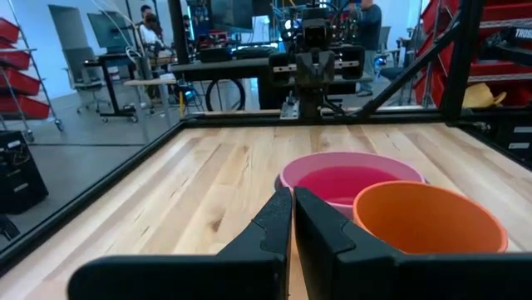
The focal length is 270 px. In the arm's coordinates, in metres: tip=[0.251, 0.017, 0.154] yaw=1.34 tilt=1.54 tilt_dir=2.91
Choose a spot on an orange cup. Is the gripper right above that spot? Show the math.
Orange cup: pixel (421, 217)
Going straight down, the gripper lands: below the image
Offset right in the image ≈ 0.096 m
Offset up in the image ≈ 0.065 m
Image right, in the arm's axes = (cos(yaw), sin(yaw)) = (cos(1.34), sin(1.34)) = (0.229, 0.973)
Image up, in the arm's axes = (-sin(yaw), cos(yaw)) = (-0.973, 0.229)
Move = offset right × image right + offset up × image up = 0.096 × (0.229, 0.973) + 0.065 × (-0.973, 0.229) = (-0.041, 0.108) m
New position = tip + move = (0.251, 0.017) + (-0.041, 0.108) = (0.210, 0.125) m
Distance to move = √((-0.041)² + 0.108²) = 0.116 m
Lined up (within 0.02 m)? 0.116 ≥ 0.02, so no
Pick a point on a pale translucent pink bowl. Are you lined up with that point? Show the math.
Pale translucent pink bowl: pixel (317, 162)
Going straight down, the gripper lands: below the image
Offset right in the image ≈ 0.050 m
Offset up in the image ≈ 0.236 m
Image right, in the arm's axes = (cos(yaw), sin(yaw)) = (cos(1.34), sin(1.34)) = (0.229, 0.973)
Image up, in the arm's axes = (-sin(yaw), cos(yaw)) = (-0.973, 0.229)
Move = offset right × image right + offset up × image up = 0.050 × (0.229, 0.973) + 0.236 × (-0.973, 0.229) = (-0.218, 0.103) m
New position = tip + move = (0.251, 0.017) + (-0.218, 0.103) = (0.033, 0.120) m
Distance to move = √((-0.218)² + 0.103²) = 0.241 m
Lined up (within 0.02 m)? 0.241 ≥ 0.02, so no
